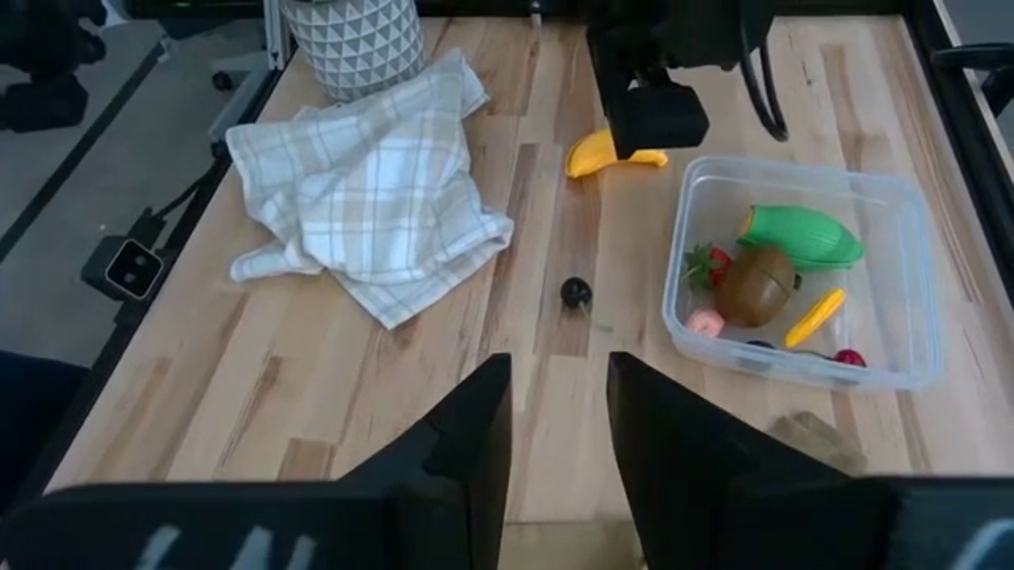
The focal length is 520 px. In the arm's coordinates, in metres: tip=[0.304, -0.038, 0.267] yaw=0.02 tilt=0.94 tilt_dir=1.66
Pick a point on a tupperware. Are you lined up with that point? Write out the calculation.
Tupperware: at (800, 277)
Going straight down, the gripper lands at: (569, 540)
Error right in the picture ~ 0.195 m
Error up in the picture ~ 0.186 m
Picture right, in the arm's axes = (cos(yaw), sin(yaw)) = (cos(0.02), sin(0.02)) = (1.000, 0.020)
Picture up, in the arm's axes = (-sin(yaw), cos(yaw)) = (-0.020, 1.000)
Move = error right * picture right + error up * picture up = 0.195 * (1.000, 0.020) + 0.186 * (-0.020, 1.000) = (0.191, 0.190) m
Target = tip + move = (0.304, -0.038) + (0.191, 0.190) = (0.495, 0.152) m
Length of the move = sqrt(0.191**2 + 0.190**2) = 0.269 m
Lined up (within 0.02 m)? 0.269 >= 0.02, so no
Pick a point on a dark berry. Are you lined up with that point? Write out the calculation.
Dark berry: at (577, 292)
Going straight down, the gripper lands at: (569, 540)
Error right in the picture ~ 0.016 m
Error up in the picture ~ 0.182 m
Picture right, in the arm's axes = (cos(yaw), sin(yaw)) = (cos(0.02), sin(0.02)) = (1.000, 0.020)
Picture up, in the arm's axes = (-sin(yaw), cos(yaw)) = (-0.020, 1.000)
Move = error right * picture right + error up * picture up = 0.016 * (1.000, 0.020) + 0.182 * (-0.020, 1.000) = (0.012, 0.182) m
Target = tip + move = (0.304, -0.038) + (0.012, 0.182) = (0.316, 0.144) m
Length of the move = sqrt(0.012**2 + 0.182**2) = 0.182 m
Lined up (within 0.02 m)? 0.182 >= 0.02, so no
